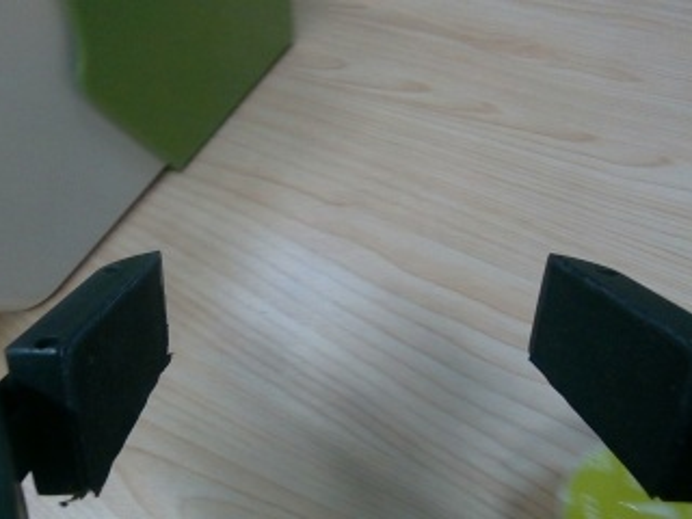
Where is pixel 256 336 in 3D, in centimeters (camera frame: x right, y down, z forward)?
(-3.4, 2.9, 17.2)

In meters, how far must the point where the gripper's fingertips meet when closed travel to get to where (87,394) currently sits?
0.06

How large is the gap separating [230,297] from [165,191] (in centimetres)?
6.7

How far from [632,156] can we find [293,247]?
16.4cm

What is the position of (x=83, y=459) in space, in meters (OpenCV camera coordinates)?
(-0.035, 0.027, 0.060)

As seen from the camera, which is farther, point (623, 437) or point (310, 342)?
point (310, 342)

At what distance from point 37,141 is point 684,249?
9.64 inches

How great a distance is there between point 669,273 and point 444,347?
3.79 inches

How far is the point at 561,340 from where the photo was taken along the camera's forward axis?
8.8 centimetres

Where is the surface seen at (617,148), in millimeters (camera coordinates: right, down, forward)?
(127, -53, 233)

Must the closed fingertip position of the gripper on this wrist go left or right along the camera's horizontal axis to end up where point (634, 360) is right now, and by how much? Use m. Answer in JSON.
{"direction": "right", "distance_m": 0.045}

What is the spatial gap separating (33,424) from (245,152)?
184 millimetres

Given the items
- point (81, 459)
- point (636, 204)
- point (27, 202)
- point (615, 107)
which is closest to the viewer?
point (81, 459)

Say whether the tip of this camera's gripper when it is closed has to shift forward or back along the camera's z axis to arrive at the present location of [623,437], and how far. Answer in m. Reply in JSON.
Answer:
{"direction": "back", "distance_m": 0.037}

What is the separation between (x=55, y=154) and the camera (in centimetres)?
15.2

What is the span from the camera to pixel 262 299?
181mm

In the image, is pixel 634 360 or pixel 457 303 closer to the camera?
pixel 634 360

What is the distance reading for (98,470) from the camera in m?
0.06

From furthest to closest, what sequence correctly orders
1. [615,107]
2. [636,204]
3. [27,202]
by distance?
[615,107] > [636,204] > [27,202]

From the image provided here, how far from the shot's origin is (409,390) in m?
0.16

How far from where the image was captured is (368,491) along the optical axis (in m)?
0.14

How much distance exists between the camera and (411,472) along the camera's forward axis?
14.9 cm

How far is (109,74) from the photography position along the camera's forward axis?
0.15 m

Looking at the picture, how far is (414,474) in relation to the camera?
149 millimetres

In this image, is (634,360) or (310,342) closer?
(634,360)

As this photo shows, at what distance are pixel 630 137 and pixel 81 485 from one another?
26.2cm

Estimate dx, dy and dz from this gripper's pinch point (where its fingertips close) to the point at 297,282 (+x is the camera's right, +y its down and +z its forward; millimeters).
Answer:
(-18, 3, 73)
